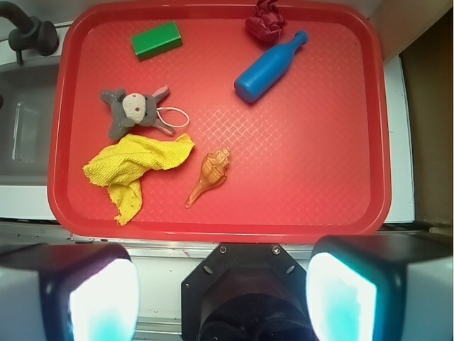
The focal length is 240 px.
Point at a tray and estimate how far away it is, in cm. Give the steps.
Location: (319, 141)
Edges: (53, 121), (386, 121)
Span in pixels = 386 - 53 = 333 px
Physical span ~ 41.6 cm
Distance = focal length * physical span / span in pixels = 240 * 41.6 / 333 = 30.0 cm
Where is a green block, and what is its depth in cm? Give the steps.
Location: (156, 40)
Edges: (133, 50), (179, 32)
Span in pixels = sqrt((179 - 133)**2 + (50 - 32)**2) = 49 px
Physical span ~ 6.3 cm
Distance = focal length * physical span / span in pixels = 240 * 6.3 / 49 = 30.9 cm
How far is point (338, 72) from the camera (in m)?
0.292
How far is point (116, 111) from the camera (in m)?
0.264
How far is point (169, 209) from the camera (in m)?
0.283
